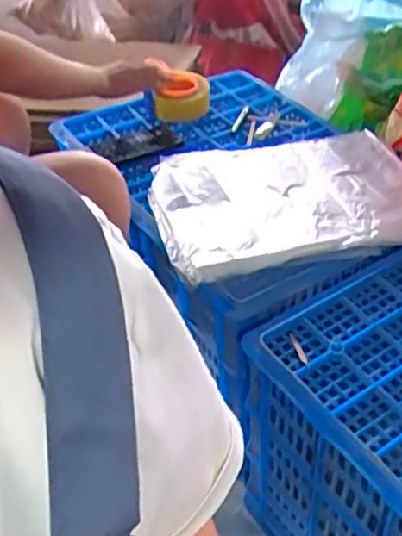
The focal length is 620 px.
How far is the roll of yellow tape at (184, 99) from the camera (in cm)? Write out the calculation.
Edges: (152, 96), (209, 96)
True size ≈ 11.7 cm
Size in pixels = 209 - 152 = 57 px
Distance from the camera = focal length * true size / size in pixels = 620 * 11.7 / 57 = 127.3 cm
